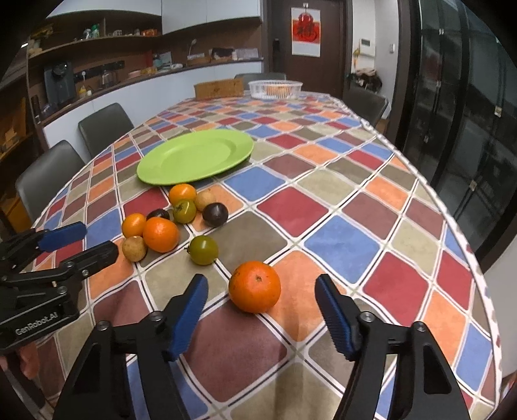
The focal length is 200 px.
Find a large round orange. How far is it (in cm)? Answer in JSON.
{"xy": [254, 288], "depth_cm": 13.7}
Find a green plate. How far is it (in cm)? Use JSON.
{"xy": [193, 156], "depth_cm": 34.7}
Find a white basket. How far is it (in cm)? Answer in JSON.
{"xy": [261, 89], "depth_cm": 76.5}
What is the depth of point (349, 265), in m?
0.18
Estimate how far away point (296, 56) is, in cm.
168.9
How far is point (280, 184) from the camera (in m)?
0.28
